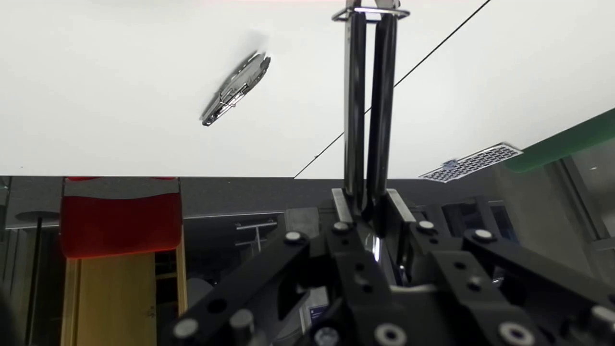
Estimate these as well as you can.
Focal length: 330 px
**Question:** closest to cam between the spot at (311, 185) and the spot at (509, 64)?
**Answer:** The spot at (509, 64).

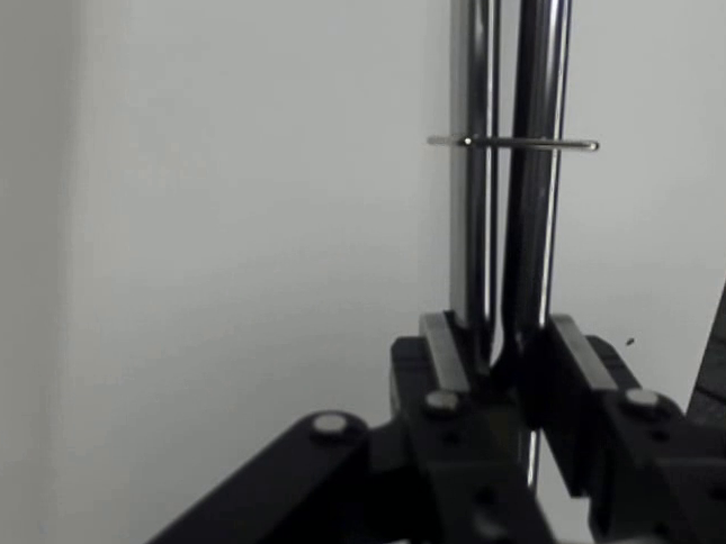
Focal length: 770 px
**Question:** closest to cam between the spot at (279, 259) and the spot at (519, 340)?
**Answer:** The spot at (519, 340).

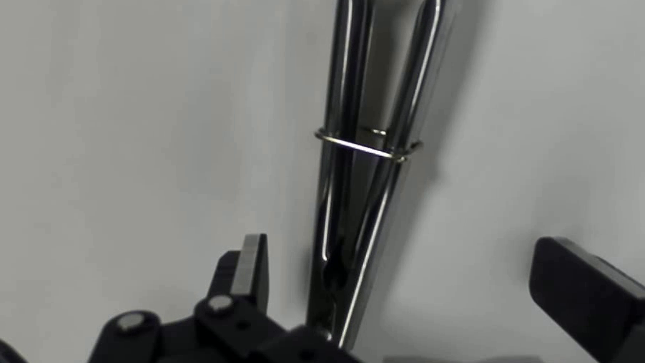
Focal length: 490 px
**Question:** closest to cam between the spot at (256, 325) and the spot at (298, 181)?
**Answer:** The spot at (256, 325).

